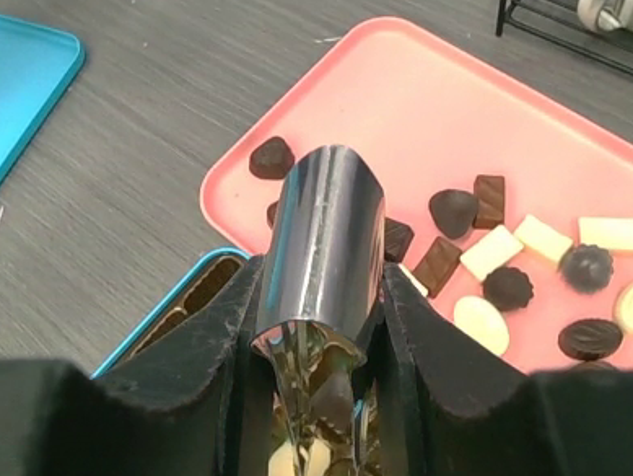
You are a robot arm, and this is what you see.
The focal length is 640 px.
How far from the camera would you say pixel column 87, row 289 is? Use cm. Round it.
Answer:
It's roughly 45 centimetres from the lens.
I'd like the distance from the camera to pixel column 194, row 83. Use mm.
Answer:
512 millimetres, roughly.
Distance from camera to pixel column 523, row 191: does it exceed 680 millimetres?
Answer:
no
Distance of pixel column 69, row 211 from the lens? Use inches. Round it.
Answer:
That's 19 inches.
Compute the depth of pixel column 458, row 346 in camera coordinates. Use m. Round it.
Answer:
0.09 metres or so.
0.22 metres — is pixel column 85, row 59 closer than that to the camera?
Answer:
no
